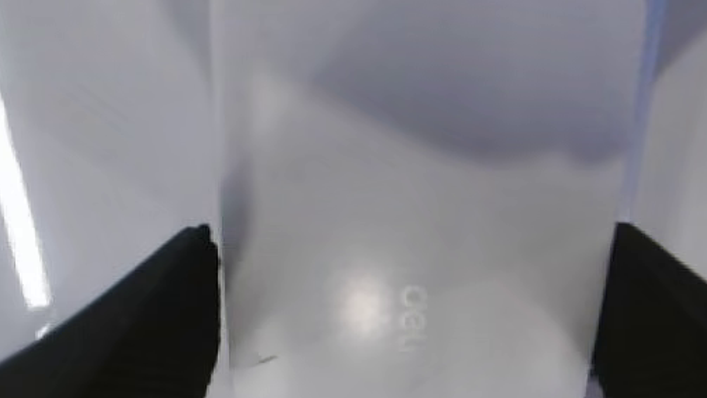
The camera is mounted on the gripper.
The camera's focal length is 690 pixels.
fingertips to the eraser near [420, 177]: 0.9 inches
